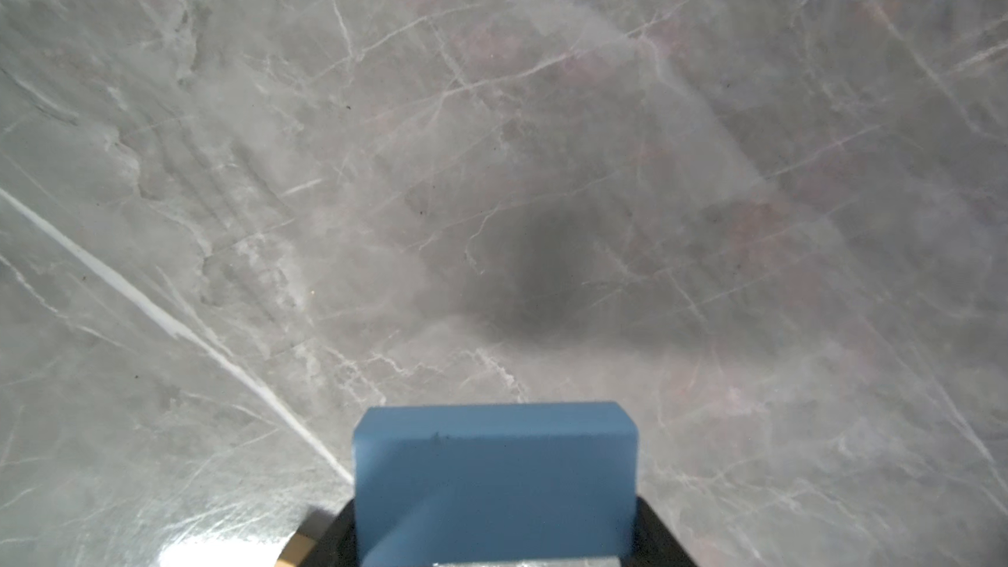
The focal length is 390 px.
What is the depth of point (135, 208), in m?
0.14
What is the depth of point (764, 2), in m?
0.15
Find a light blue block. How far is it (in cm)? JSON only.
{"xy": [487, 483], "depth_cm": 7.9}
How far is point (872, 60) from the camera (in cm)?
15.6
